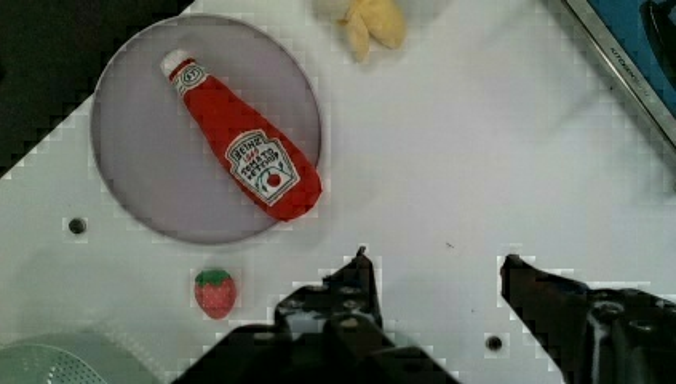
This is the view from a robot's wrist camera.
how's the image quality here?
Low-res with blocky compression artifacts.
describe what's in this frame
A wrist-camera view of a white tabletop with a Heinz tomato ketchup bottle on a round plate, a toy strawberry, a yellow object at the top, a pale green perforated container at the lower left, and black gripper fingers at the bottom.
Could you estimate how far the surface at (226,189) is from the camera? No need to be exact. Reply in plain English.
Looking through the camera, the surface at (226,189) is about 55 cm away.
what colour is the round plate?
The plate is a greyish purple.
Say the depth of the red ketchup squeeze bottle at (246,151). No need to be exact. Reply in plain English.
Looking through the camera, the red ketchup squeeze bottle at (246,151) is about 47 cm away.
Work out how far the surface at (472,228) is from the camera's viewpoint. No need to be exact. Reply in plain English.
Along the camera's viewing axis, the surface at (472,228) is 55 cm out.
